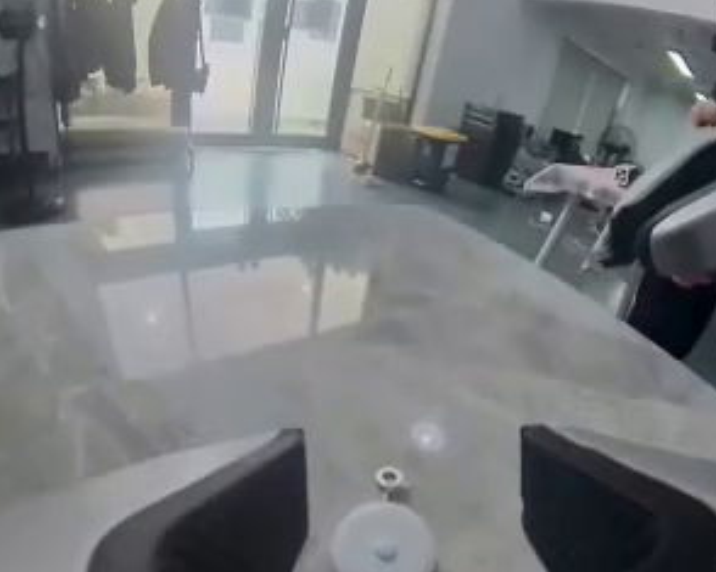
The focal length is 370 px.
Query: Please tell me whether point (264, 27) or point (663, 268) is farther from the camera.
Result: point (264, 27)
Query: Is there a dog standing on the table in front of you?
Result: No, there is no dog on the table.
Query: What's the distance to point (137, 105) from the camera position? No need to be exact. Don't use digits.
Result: nine feet
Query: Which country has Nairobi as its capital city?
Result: Nairobi is the capital city of Kenya.
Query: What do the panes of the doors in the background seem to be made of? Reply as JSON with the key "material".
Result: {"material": "glass"}
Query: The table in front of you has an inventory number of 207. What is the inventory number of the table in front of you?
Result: The table's inventory number is 207.
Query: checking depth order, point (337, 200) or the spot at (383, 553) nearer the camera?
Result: the spot at (383, 553)
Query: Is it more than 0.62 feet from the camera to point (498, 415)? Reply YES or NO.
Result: YES
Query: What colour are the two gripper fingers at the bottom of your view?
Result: The gripper fingers are black.
